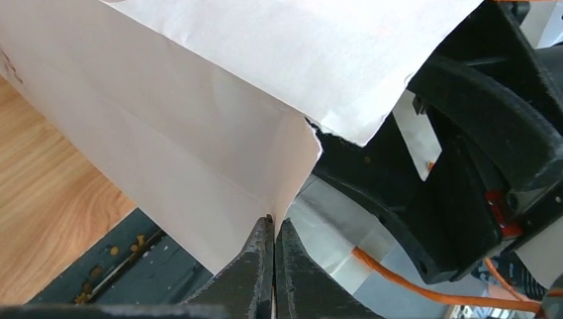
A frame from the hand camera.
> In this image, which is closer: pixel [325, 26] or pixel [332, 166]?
The closer one is pixel [325, 26].
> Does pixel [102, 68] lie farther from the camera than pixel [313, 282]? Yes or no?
Yes.
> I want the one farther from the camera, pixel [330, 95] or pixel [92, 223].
Pixel [92, 223] is further.
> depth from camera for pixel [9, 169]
About 29 cm.
